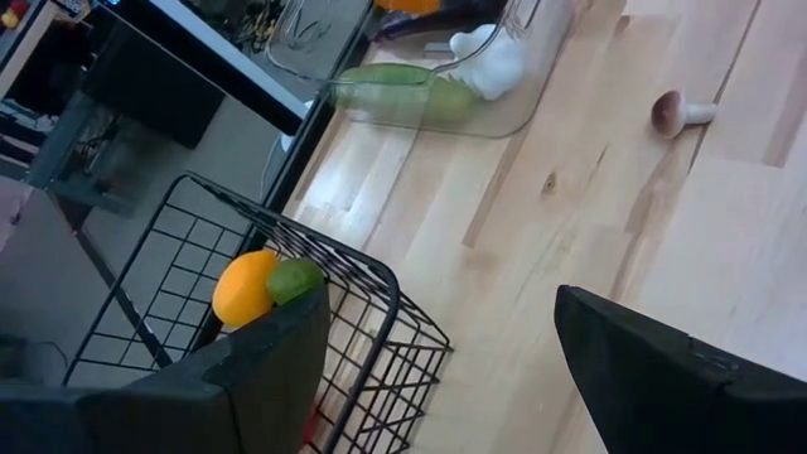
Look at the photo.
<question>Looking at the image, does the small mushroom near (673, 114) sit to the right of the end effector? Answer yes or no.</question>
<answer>yes</answer>
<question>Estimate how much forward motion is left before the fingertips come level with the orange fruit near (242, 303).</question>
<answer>about 23.6 centimeters</answer>
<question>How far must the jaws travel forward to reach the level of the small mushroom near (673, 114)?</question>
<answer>about 17.3 centimeters</answer>
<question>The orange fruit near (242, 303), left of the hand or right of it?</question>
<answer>left</answer>
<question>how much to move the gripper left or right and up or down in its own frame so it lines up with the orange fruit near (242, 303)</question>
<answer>16.4 centimeters left, then 13.7 centimeters down</answer>
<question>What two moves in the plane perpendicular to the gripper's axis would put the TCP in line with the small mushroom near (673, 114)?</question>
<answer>16.0 centimeters right, then 3.7 centimeters up</answer>
